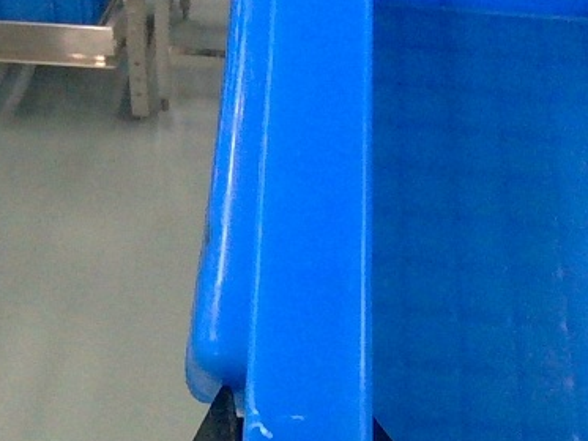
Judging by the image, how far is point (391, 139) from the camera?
0.27 m

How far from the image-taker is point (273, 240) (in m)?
0.08

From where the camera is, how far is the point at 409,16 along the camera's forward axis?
0.894ft

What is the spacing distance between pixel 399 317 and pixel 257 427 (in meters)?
0.18

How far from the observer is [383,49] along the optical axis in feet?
0.94

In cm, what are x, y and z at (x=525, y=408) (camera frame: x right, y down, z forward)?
(8.4, 6.9, 23.7)

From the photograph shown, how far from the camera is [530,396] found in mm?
240

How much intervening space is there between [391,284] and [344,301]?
17.9cm

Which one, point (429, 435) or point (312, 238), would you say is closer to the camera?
point (312, 238)

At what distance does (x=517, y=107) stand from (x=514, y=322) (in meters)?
0.10

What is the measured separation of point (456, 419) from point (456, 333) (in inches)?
1.30

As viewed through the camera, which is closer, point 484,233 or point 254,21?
point 254,21

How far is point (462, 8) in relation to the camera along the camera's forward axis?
273 millimetres

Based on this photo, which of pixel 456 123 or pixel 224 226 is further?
pixel 456 123

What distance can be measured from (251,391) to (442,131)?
22.6 centimetres

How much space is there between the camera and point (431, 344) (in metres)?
0.24

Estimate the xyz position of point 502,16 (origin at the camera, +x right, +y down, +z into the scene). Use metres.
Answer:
(0.087, -0.086, 0.284)

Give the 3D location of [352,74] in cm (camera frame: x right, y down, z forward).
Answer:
(0.8, -2.0, 9.1)

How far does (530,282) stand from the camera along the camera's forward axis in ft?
0.86

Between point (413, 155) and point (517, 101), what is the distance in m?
0.06

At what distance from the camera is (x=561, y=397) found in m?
0.24
